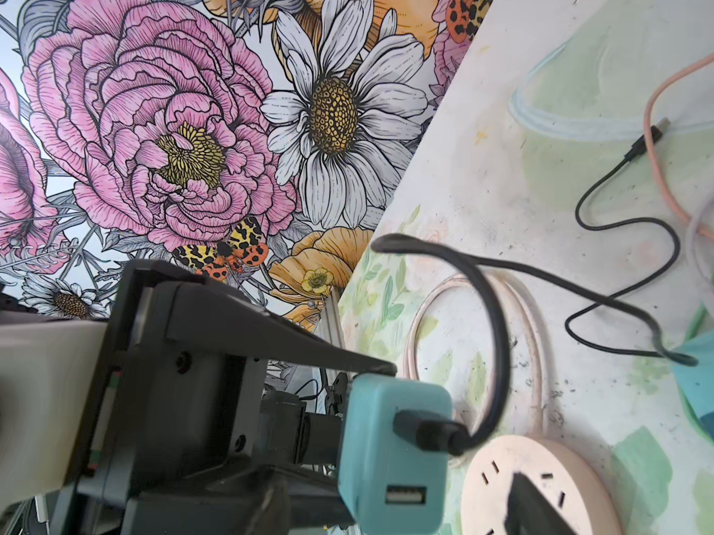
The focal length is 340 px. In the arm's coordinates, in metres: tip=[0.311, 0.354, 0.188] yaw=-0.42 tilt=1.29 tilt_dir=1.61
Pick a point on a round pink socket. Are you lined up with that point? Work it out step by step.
Round pink socket: at (580, 483)
Spot straight below the gripper: (393, 493)
Offset right in the image ≈ -0.035 m, after correcting for the viewing angle (in raw pixels, the point is right of the landing spot)
Offset up in the image ≈ 0.013 m
Image right, in the arm's axes = (cos(yaw), sin(yaw)) = (cos(-0.42), sin(-0.42)) = (0.913, -0.408)
Image up, in the arm's axes = (-sin(yaw), cos(yaw)) = (0.408, 0.913)
Move = offset right · image right + offset up · image up = -0.035 · (0.913, -0.408) + 0.013 · (0.408, 0.913) = (-0.027, 0.026) m
New position = tip + move = (0.311, 0.354) + (-0.027, 0.026) = (0.284, 0.380) m
Distance to move = √((-0.027)² + 0.026²) = 0.037 m
Lined up (within 0.02 m)? 0.037 ≥ 0.02, so no
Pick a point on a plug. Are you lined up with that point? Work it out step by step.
Plug: at (394, 461)
Spot straight below the gripper: (393, 493)
Offset right in the image ≈ 0.003 m
Offset up in the image ≈ 0.007 m
Image right, in the arm's axes = (cos(yaw), sin(yaw)) = (cos(-0.42), sin(-0.42)) = (0.913, -0.408)
Image up, in the arm's axes = (-sin(yaw), cos(yaw)) = (0.408, 0.913)
Move = offset right · image right + offset up · image up = 0.003 · (0.913, -0.408) + 0.007 · (0.408, 0.913) = (0.006, 0.005) m
New position = tip + move = (0.311, 0.354) + (0.006, 0.005) = (0.317, 0.359) m
Distance to move = √(0.006² + 0.005²) = 0.008 m
Lined up (within 0.02 m)? 0.008 < 0.02, so yes
